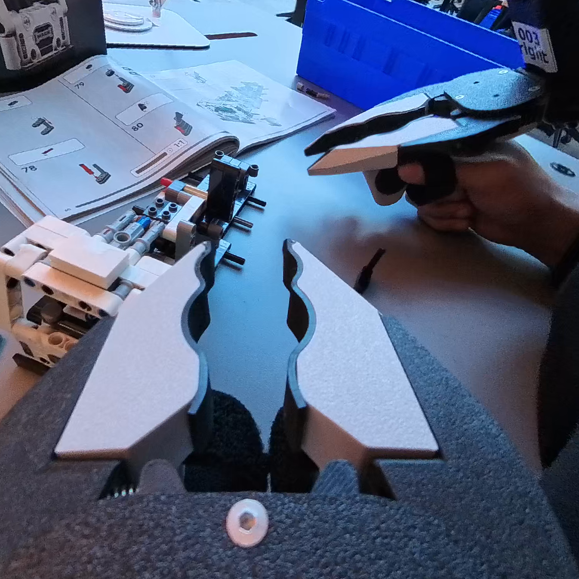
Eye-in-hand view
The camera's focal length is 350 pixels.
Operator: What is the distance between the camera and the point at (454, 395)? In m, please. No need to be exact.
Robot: The depth is 0.08 meters.
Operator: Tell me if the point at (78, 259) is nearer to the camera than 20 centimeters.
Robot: yep
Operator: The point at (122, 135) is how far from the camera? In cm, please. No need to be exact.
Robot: Roughly 28 centimeters from the viewpoint.
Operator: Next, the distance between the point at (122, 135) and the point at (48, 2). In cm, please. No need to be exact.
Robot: ~14 centimeters
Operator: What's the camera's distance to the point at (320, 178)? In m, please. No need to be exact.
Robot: That's 0.34 meters.
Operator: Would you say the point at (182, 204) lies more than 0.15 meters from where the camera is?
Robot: yep
